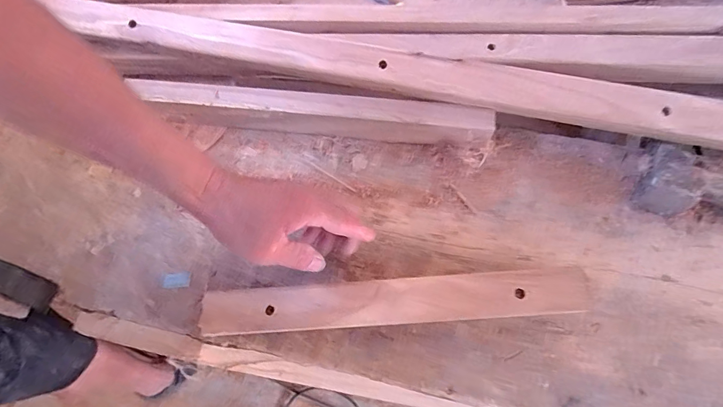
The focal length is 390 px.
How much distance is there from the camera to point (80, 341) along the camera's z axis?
0.654 meters

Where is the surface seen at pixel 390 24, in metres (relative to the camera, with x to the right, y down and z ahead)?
(0.035, -0.216, 0.477)

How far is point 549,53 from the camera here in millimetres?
450

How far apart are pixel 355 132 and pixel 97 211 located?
12.46 inches

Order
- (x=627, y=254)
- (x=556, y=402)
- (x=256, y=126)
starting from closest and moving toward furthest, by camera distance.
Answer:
(x=556, y=402)
(x=627, y=254)
(x=256, y=126)

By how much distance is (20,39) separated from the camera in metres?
0.263

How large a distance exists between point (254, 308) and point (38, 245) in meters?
0.279

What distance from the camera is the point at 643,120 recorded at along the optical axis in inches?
15.94

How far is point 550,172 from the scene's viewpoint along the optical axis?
17.72 inches

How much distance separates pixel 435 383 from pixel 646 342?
20.2cm

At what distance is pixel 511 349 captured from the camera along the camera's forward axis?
380 millimetres

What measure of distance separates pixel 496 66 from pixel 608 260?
0.767ft

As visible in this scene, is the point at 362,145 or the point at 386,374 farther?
the point at 362,145

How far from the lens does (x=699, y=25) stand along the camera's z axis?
437 mm

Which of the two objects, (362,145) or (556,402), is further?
(362,145)

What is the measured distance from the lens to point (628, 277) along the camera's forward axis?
0.396 meters

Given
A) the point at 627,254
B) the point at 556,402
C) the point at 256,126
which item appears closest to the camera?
the point at 556,402

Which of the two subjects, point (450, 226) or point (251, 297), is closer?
point (251, 297)

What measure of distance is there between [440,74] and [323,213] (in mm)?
209

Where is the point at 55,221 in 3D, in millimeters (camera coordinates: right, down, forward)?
(-356, 21, 459)

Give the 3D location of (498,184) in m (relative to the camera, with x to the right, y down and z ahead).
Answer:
(0.155, -0.022, 0.448)

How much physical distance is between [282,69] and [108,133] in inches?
8.40

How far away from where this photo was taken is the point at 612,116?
0.411 m
